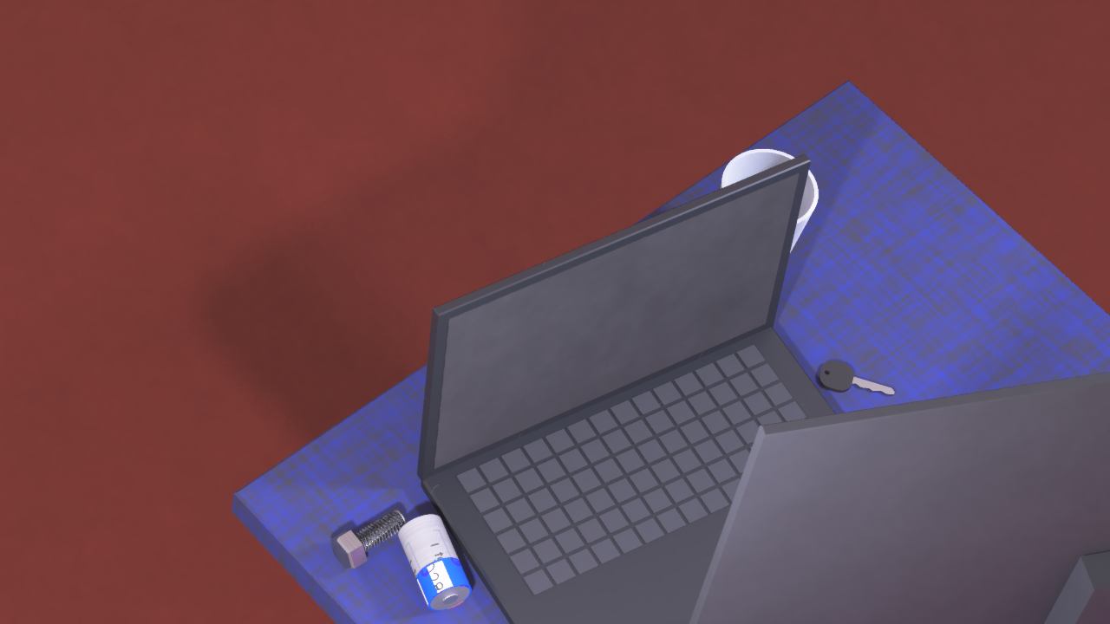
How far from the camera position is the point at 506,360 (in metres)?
2.213

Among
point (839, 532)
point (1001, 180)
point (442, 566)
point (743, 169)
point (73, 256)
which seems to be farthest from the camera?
point (1001, 180)

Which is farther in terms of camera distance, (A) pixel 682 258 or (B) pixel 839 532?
(A) pixel 682 258

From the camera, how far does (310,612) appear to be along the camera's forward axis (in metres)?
2.936

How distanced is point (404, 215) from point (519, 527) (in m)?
0.999

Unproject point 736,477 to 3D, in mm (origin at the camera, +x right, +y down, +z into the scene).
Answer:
(134, 122, 2308)

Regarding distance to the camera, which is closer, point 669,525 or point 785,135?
point 669,525

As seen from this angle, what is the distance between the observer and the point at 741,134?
3.337 m

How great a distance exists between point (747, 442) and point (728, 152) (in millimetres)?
1030

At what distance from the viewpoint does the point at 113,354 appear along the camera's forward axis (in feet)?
10.068

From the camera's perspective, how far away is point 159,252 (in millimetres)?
3145

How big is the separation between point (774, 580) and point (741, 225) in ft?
1.367

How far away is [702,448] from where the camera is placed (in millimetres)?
2317

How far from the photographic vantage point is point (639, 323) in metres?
2.278

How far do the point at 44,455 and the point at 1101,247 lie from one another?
1.134 m

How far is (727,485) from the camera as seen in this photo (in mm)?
2302

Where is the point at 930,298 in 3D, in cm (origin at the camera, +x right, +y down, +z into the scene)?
(29.2, -1.0, 244.2)
